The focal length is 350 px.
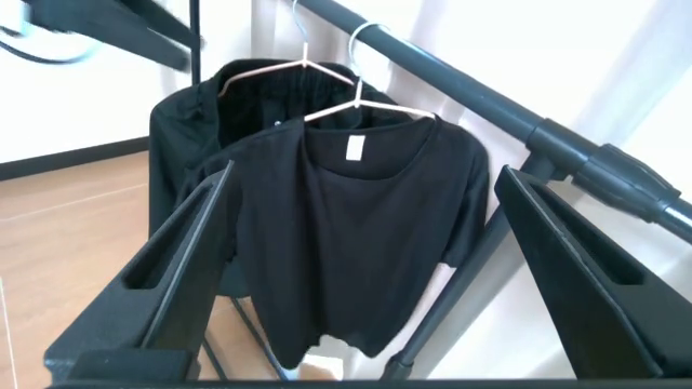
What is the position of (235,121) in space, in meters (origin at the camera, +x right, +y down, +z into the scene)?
(-0.153, -0.103, 0.489)

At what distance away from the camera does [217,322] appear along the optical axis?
1.20 meters

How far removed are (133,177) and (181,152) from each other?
1382 mm

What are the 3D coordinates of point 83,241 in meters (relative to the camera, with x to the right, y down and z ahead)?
(-1.016, 0.184, 1.340)

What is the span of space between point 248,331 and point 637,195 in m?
1.22

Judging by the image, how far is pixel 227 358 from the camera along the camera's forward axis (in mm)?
1128

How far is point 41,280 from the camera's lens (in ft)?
3.94

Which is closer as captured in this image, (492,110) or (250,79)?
(492,110)

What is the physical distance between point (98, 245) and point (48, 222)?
0.24 meters

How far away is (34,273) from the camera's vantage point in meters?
1.21

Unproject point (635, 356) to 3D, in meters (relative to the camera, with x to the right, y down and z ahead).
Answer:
(0.067, 0.037, 0.078)

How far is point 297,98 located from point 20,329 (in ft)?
4.10

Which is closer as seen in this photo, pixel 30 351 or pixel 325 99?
pixel 325 99

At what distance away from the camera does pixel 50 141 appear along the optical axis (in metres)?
1.50

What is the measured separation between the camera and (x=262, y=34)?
0.81 metres

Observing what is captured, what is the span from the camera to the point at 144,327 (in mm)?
78

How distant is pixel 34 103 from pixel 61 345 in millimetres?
1827

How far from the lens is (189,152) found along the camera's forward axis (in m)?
0.49

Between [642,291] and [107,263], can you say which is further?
[107,263]

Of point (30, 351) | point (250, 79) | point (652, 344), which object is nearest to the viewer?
point (652, 344)

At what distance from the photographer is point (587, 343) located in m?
0.10

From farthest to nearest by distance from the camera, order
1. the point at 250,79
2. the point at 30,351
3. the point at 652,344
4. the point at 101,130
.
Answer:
the point at 101,130 > the point at 30,351 > the point at 250,79 > the point at 652,344

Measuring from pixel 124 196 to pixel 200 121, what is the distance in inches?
52.80
